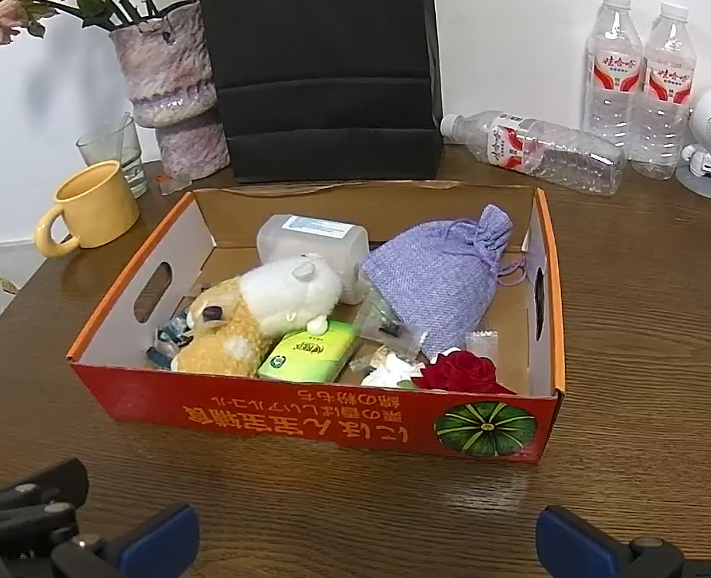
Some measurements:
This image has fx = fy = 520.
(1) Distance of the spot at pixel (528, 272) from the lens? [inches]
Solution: It's 16.7 in away.
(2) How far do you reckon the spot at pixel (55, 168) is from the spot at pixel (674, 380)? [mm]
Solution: It's about 1027 mm.
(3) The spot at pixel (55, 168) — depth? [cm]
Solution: I'd say 87.3 cm.
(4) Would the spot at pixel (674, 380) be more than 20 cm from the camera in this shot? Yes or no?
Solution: yes
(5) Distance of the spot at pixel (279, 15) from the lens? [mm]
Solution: 514 mm.
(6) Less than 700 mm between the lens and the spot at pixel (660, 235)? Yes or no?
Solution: yes
